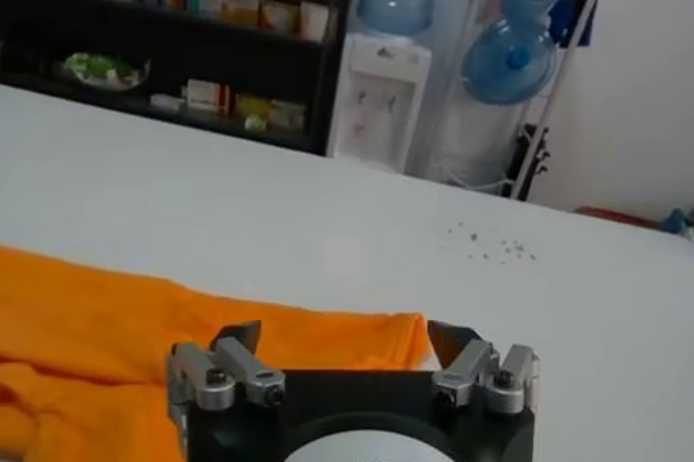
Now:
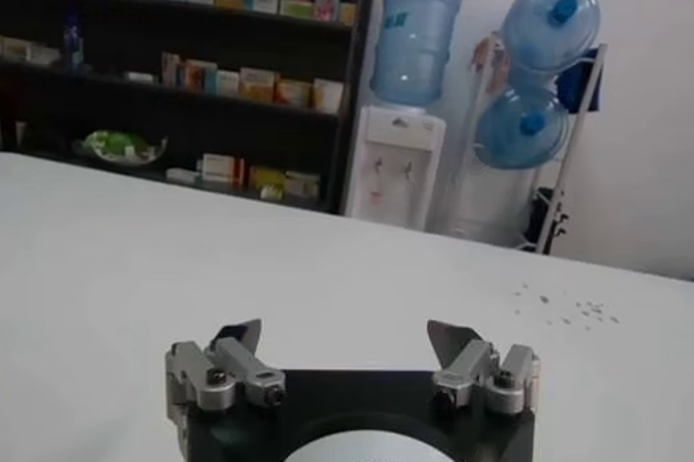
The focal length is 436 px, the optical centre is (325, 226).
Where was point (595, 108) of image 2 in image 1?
[585, 42]
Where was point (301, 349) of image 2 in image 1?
[235, 274]
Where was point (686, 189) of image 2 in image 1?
[671, 129]
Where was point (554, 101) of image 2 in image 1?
[544, 34]
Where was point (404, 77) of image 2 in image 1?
[392, 3]
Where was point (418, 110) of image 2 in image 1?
[405, 40]
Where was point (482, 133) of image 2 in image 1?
[469, 66]
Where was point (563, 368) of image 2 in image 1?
[469, 296]
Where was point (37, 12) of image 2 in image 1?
out of view
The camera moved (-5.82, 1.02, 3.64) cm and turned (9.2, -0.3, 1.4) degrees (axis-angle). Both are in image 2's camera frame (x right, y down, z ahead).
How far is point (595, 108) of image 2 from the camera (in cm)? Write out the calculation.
Match in image 1: (585, 42)
Lens distortion: small
Corrected for the turn = (585, 42) rotated by (-9.2, 0.3, -1.4) degrees = (571, 114)
Disparity in x = 571 − 595 = -24 px
Pixels from centre = 571 − 325 = 246 px
Depth = (focal length × move right − pixels from centre × move ahead) ÷ disparity = (436 × (-5.82) − 246 × 3.64) ÷ (-24) = (-2537.52 − 895.44) ÷ (-24) = -3432.96 ÷ (-24) = 143.0 cm
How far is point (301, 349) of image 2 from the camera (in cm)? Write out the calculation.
Match in image 1: (235, 274)
Lens distortion: small
Corrected for the turn = (235, 274) rotated by (-9.2, 0.3, -1.4) degrees = (237, 349)
Disparity in x = 237 − 301 = -64 px
Pixels from centre = 237 − 325 = -88 px
Depth = (focal length × move right − pixels from centre × move ahead) ÷ disparity = (436 × (-5.82) − (-88) × 3.64) ÷ (-64) = (-2537.52 − (-320.32)) ÷ (-64) = -2217.2 ÷ (-64) = 34.6 cm
